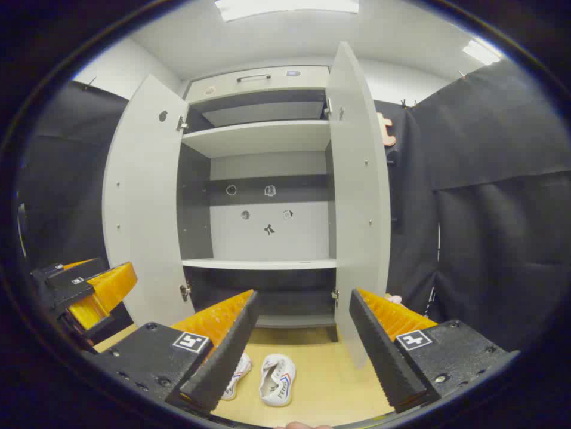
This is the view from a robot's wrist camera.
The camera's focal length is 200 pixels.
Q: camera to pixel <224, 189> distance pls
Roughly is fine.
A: 780 mm
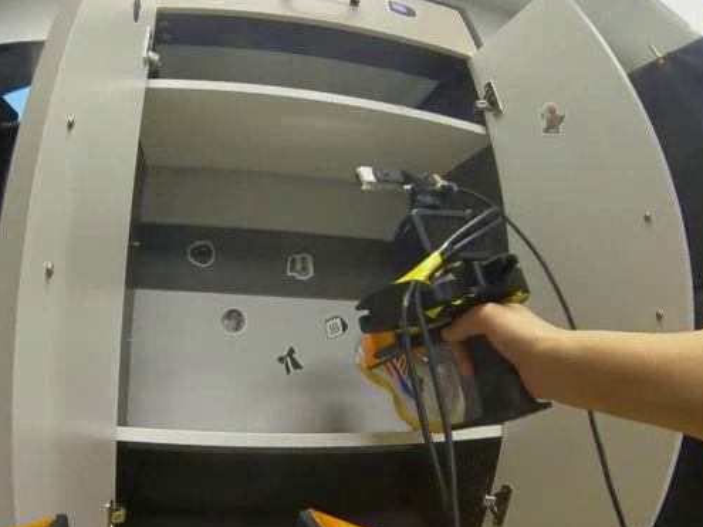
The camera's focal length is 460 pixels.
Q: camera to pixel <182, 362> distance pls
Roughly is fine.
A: 613 mm
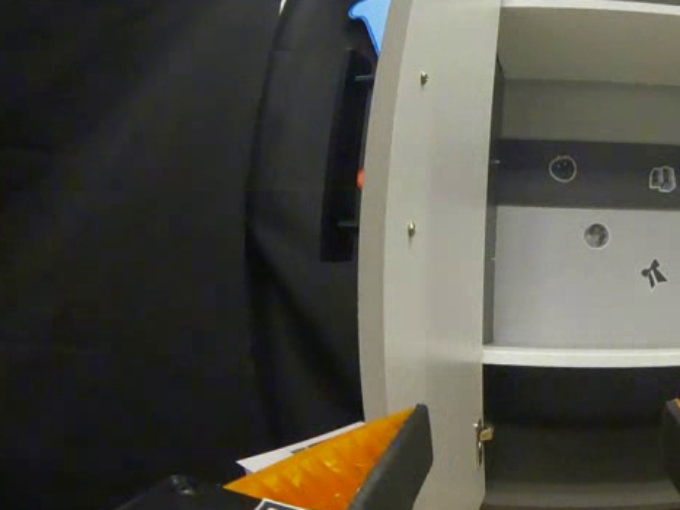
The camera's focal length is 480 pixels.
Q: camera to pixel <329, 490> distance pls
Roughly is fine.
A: 111 mm
